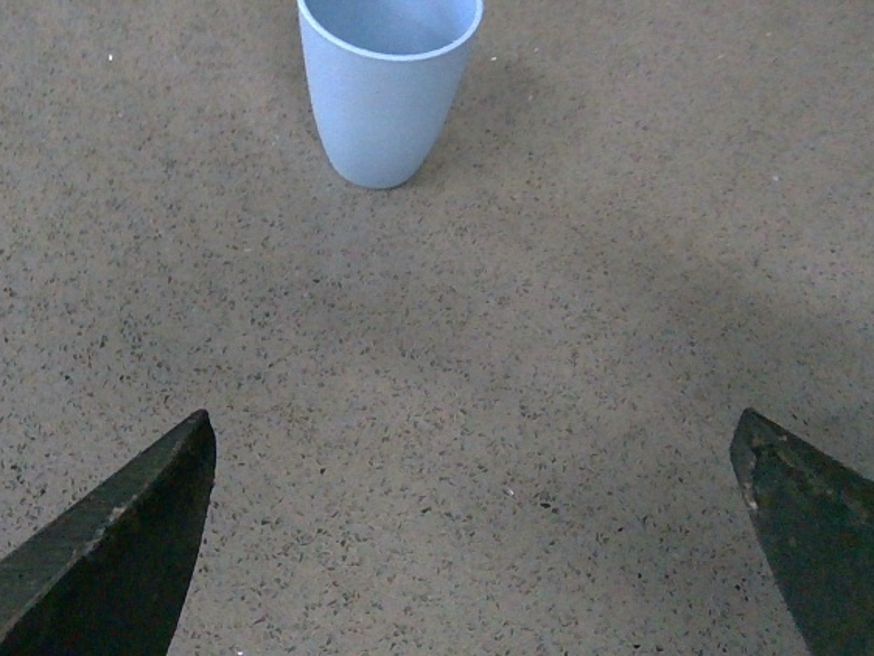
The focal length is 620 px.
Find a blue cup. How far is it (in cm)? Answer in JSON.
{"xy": [391, 5], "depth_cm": 29.3}
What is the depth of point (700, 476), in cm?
28.5
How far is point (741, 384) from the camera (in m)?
0.312
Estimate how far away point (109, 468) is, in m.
0.252
